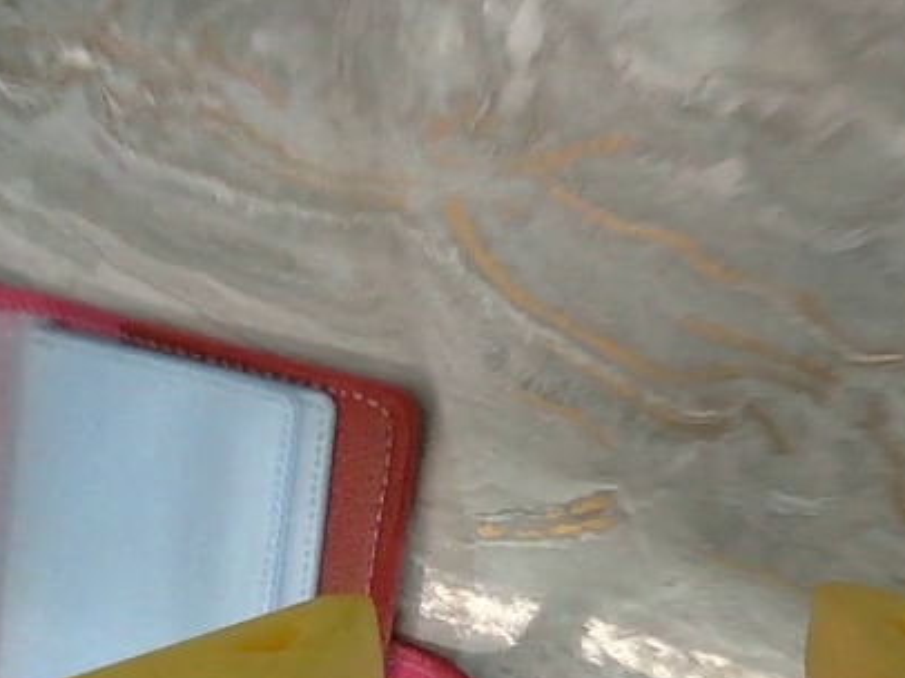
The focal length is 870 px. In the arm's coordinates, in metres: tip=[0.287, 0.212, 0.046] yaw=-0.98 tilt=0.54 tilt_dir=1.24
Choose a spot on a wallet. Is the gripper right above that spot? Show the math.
Wallet: pixel (103, 489)
Going straight down, the gripper lands at: (669, 546)
Gap right in the image ≈ -0.099 m
Gap up in the image ≈ 0.004 m
Image right, in the arm's axes = (cos(yaw), sin(yaw)) = (cos(-0.98), sin(-0.98)) = (0.557, -0.830)
Image up, in the arm's axes = (-sin(yaw), cos(yaw)) = (0.830, 0.557)
Move = gap right · image right + gap up · image up = -0.099 · (0.557, -0.830) + 0.004 · (0.830, 0.557) = (-0.052, 0.084) m
Target = tip + move = (0.287, 0.212) + (-0.052, 0.084) = (0.235, 0.296) m
Length of the move = √((-0.052)² + 0.084²) = 0.099 m
Lined up (within 0.02 m)? 0.099 ≥ 0.02, so no
